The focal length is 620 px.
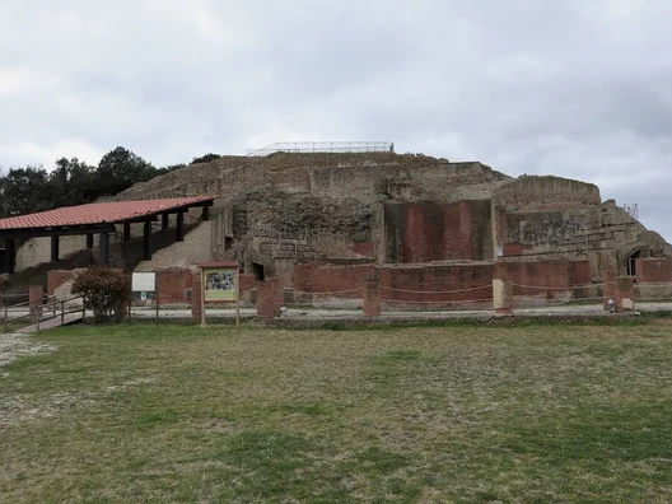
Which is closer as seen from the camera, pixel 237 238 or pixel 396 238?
pixel 396 238

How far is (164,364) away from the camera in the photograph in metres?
9.30

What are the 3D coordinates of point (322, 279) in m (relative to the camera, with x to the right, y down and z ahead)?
(-0.42, 0.86, 19.41)

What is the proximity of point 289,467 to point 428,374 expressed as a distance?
3.90 m

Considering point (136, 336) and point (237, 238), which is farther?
point (237, 238)

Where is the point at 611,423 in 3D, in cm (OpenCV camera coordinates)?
(243, 151, 542)

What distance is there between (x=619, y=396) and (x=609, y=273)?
8979mm

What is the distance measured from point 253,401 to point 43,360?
15.6ft

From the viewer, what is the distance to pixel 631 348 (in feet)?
31.8

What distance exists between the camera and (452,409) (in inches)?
243

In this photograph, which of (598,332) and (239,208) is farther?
(239,208)

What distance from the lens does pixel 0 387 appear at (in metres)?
7.67

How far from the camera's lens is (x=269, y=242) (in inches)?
915

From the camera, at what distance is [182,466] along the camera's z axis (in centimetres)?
461

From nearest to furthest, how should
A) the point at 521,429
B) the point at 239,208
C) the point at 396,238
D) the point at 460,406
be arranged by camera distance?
the point at 521,429
the point at 460,406
the point at 396,238
the point at 239,208

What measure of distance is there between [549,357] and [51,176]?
4822 centimetres

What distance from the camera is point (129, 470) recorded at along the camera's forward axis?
4539 mm

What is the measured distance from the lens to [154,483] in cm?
427

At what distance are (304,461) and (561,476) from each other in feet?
5.98

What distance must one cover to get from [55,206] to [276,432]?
4606 cm

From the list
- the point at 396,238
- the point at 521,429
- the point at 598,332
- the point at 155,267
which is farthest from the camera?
the point at 155,267

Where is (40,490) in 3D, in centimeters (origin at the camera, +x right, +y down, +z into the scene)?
(-200, 162, 419)

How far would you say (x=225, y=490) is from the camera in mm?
4073
